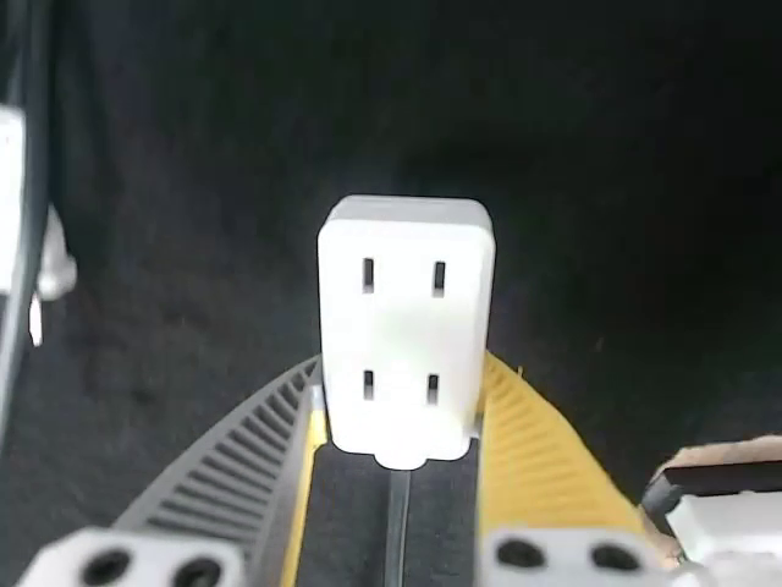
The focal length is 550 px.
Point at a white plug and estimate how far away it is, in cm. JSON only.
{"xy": [406, 263], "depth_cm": 10.1}
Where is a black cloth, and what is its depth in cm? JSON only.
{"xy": [612, 127], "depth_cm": 12.1}
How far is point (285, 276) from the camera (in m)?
0.139
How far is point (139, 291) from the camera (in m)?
0.142
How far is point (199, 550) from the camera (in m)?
0.073
